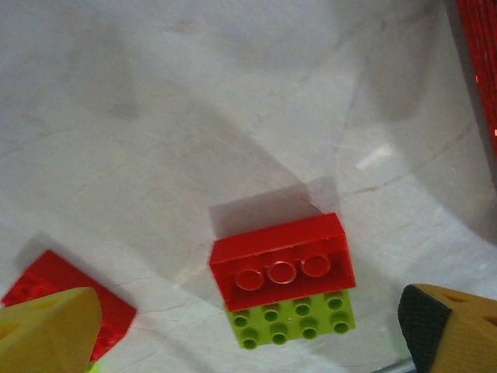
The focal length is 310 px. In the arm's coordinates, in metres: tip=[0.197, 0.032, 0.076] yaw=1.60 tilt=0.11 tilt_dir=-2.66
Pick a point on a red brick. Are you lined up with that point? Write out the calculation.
Red brick: at (281, 260)
Where the gripper would land: (255, 210)
Offset right in the picture ≈ 0.013 m
Offset up in the picture ≈ -0.016 m
Picture right, in the arm's axes = (cos(yaw), sin(yaw)) = (cos(1.60), sin(1.60)) = (-0.029, 1.000)
Picture up, in the arm's axes = (-sin(yaw), cos(yaw)) = (-1.000, -0.029)
Move = offset right × picture right + offset up × picture up = 0.013 × (-0.029, 1.000) + (-0.016) × (-1.000, -0.029) = (0.016, 0.013) m
Goal = tip + move = (0.197, 0.032) + (0.016, 0.013) = (0.213, 0.045) m
Length of the move = √(0.016² + 0.013²) = 0.021 m
Lined up (within 0.02 m)? 0.021 ≥ 0.02, so no
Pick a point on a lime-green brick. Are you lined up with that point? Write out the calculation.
Lime-green brick: at (291, 322)
Where the gripper would land: (255, 210)
Offset right in the picture ≈ 0.019 m
Offset up in the picture ≈ -0.057 m
Picture right, in the arm's axes = (cos(yaw), sin(yaw)) = (cos(1.60), sin(1.60)) = (-0.029, 1.000)
Picture up, in the arm's axes = (-sin(yaw), cos(yaw)) = (-1.000, -0.029)
Move = offset right × picture right + offset up × picture up = 0.019 × (-0.029, 1.000) + (-0.057) × (-1.000, -0.029) = (0.056, 0.021) m
Goal = tip + move = (0.197, 0.032) + (0.056, 0.021) = (0.253, 0.053) m
Length of the move = √(0.056² + 0.021²) = 0.060 m
Lined up (within 0.02 m)? 0.060 ≥ 0.02, so no
